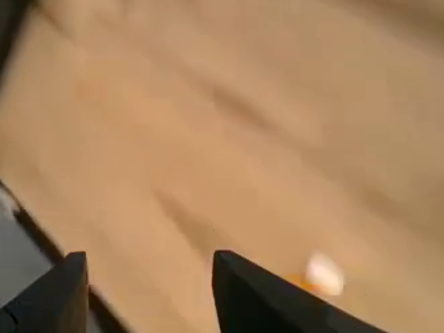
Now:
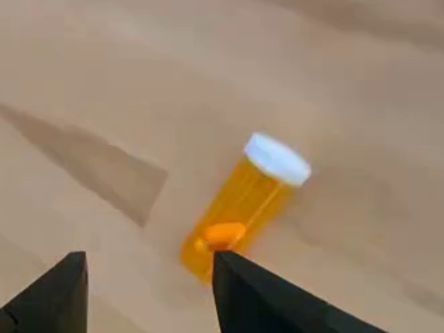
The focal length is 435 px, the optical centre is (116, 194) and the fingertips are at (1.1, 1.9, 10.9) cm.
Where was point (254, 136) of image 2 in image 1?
[314, 256]
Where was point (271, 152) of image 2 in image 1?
[321, 271]
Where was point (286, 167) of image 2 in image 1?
[328, 282]
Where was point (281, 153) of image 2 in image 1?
[326, 273]
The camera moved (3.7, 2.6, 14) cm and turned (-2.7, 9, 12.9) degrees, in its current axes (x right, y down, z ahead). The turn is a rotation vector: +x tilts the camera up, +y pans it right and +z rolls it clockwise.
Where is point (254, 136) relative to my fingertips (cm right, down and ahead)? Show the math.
Match in image 1: (314, 256)
Lens distortion: small
Without the rotation = (314, 256) rotated by (2.7, -9, -12.9) degrees = (242, 197)
Disparity in y = 197 - 136 = 61 px
Pixels from centre = 197 - 194 = 3 px
Depth = (focal length * move down - pixels from centre * move ahead) / disparity = (435 * 2.6 - 3 * 14) / 61 = (1131 - 42) / 61 = 1089 / 61 = 17.9 cm
Right of the camera = (x - centre x) * depth / focal length = (254 - 116) * 17.9 / 435 = 5.7 cm
Down from the camera = (y - centre y) * depth / focal length = (136 - 194) * 17.9 / 435 = -2.4 cm
Offset = (right, down, depth) - fingertips = (5.7, -2.4, 17.9) - (1.1, 1.9, 10.9) = (4.6, -4.3, 7.0) cm
Between the fingers? no
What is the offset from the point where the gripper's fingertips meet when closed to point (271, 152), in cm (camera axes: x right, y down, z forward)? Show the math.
Match in image 1: (321, 271)
Lens distortion: small
Without the rotation = (321, 271) rotated by (2.7, -9, -12.9) degrees = (251, 209)
Disparity in y = 209 - 152 = 57 px
Pixels from centre = 209 - 194 = 15 px
Depth = (focal length * move down - pixels from centre * move ahead) / disparity = (435 * 2.6 - 15 * 14) / 57 = (1131 - 210) / 57 = 921 / 57 = 16.2 cm
Right of the camera = (x - centre x) * depth / focal length = (271 - 116) * 16.2 / 435 = 5.8 cm
Down from the camera = (y - centre y) * depth / focal length = (152 - 194) * 16.2 / 435 = -1.6 cm
Offset = (right, down, depth) - fingertips = (5.8, -1.6, 16.2) - (1.1, 1.9, 10.9) = (4.7, -3.5, 5.3) cm
Between the fingers? no
